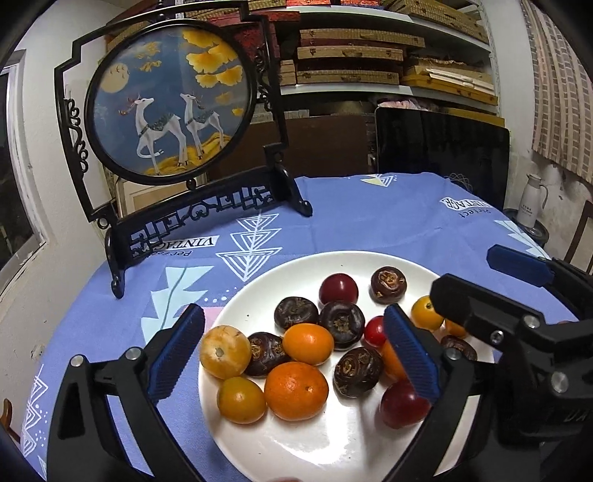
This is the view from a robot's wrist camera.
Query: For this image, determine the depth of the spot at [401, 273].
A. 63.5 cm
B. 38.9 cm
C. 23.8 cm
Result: C. 23.8 cm
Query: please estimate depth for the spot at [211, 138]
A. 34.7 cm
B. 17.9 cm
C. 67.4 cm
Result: A. 34.7 cm
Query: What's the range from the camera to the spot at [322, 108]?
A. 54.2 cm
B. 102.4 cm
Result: B. 102.4 cm
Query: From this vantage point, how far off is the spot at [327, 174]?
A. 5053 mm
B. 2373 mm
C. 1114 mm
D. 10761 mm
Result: C. 1114 mm
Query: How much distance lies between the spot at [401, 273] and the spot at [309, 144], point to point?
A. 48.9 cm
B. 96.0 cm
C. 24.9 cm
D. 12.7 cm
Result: B. 96.0 cm
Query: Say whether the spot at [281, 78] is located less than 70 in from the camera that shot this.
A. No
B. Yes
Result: B. Yes
